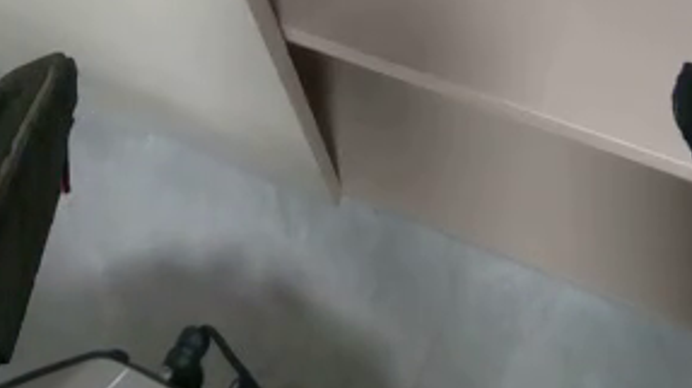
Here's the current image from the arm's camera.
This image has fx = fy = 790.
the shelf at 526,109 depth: 0.46 m
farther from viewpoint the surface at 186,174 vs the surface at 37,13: the surface at 186,174
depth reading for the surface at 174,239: 0.86 m
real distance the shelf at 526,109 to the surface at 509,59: 0.03 m
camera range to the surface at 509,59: 0.46 m
